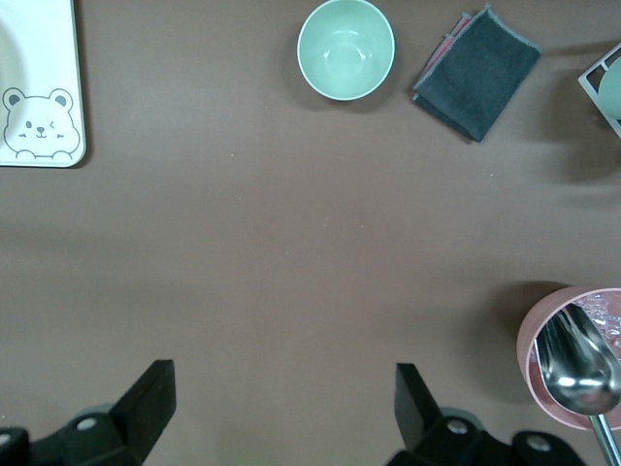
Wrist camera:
the pink bowl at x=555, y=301 forward offset from the jaw tips along the tool axis (mm): 304
the pink bowl left/right of gripper: right
